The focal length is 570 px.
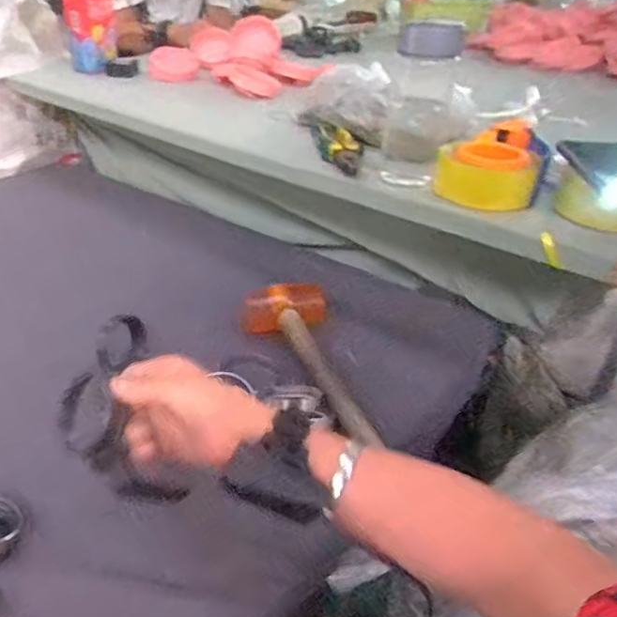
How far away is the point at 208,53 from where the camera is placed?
113.8cm

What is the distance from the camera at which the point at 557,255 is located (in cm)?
59.7

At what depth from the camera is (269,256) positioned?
33.54 inches

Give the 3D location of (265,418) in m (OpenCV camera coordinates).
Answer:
(-0.033, 0.081, 0.417)

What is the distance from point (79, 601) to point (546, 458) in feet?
1.472

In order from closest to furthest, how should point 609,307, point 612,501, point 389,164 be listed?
point 612,501 < point 389,164 < point 609,307

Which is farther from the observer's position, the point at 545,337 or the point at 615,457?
the point at 545,337

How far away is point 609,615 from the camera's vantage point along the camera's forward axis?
0.963ft

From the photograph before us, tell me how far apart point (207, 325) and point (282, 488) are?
0.366m

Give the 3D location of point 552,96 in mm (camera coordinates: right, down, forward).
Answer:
(644, -570, 1633)

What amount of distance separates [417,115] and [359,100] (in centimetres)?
14.7

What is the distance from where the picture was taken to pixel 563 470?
564 mm

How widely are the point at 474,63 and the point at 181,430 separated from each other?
4.667 ft

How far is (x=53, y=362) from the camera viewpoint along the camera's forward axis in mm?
591

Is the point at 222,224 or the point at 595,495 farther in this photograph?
the point at 222,224

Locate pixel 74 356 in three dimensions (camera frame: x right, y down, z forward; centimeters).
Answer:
(-25.8, 5.2, 59.6)

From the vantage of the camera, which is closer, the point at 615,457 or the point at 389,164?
the point at 615,457

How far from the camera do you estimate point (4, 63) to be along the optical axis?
1.132m

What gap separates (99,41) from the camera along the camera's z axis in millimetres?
1078

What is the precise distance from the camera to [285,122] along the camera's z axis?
34.94 inches

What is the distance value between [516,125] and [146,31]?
1.105 meters

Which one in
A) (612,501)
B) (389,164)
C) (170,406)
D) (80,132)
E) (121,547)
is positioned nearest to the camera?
(170,406)

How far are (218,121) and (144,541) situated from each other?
733mm
